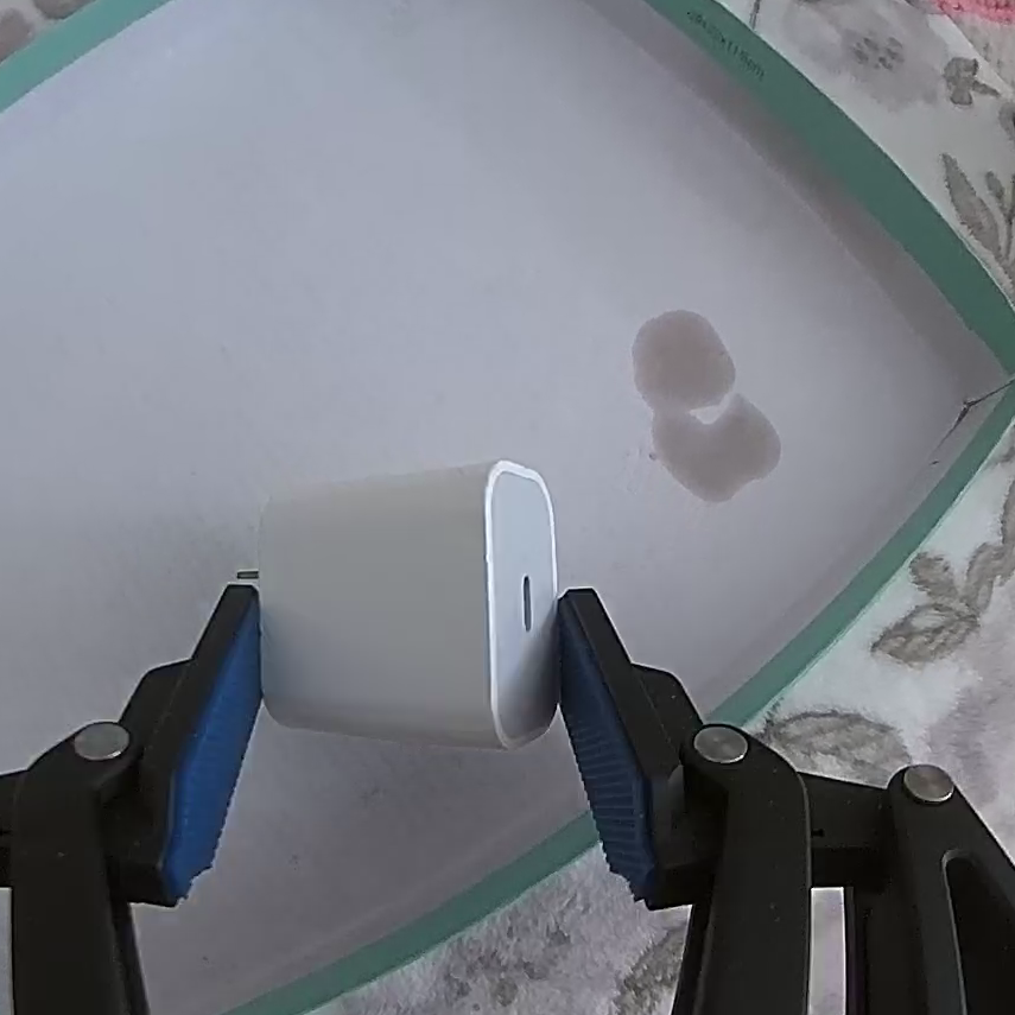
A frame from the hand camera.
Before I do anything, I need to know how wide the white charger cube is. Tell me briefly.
Close to 4.5 cm.
